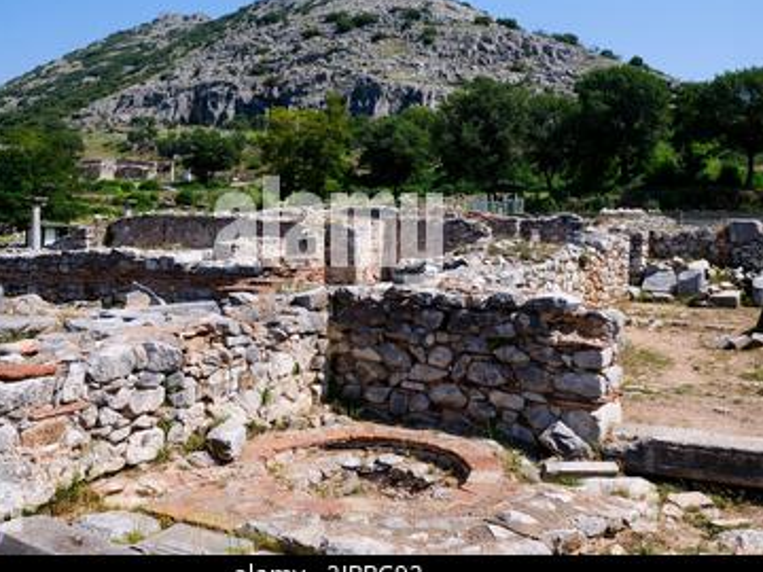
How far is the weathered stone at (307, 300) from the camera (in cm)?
759.4
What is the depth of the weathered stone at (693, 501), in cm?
560.9
